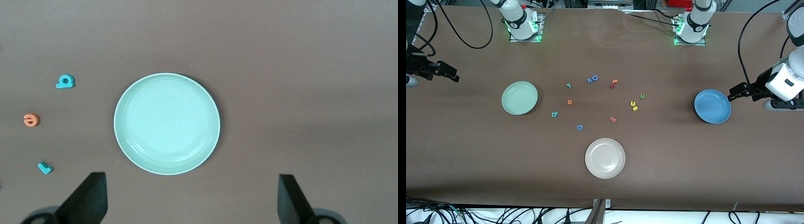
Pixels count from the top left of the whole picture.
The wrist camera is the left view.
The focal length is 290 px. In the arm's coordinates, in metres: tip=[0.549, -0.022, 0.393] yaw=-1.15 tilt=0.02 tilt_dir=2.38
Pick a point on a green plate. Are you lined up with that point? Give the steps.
Green plate: at (168, 123)
Going straight down, the gripper lands at: (210, 80)
Gap right in the image ≈ -0.081 m
Gap up in the image ≈ -0.083 m
Image right, in the arm's axes = (cos(yaw), sin(yaw)) = (cos(-1.15), sin(-1.15)) = (0.408, -0.913)
Image up, in the arm's axes = (-sin(yaw), cos(yaw)) = (0.913, 0.408)
Move = gap right × image right + gap up × image up = -0.081 × (0.408, -0.913) + (-0.083) × (0.913, 0.408) = (-0.109, 0.040) m
New position = tip + move = (0.549, -0.022) + (-0.109, 0.040) = (0.440, 0.018) m
Length of the move = √((-0.109)² + 0.040²) = 0.116 m
Lined up (within 0.02 m)? 0.116 ≥ 0.02, so no
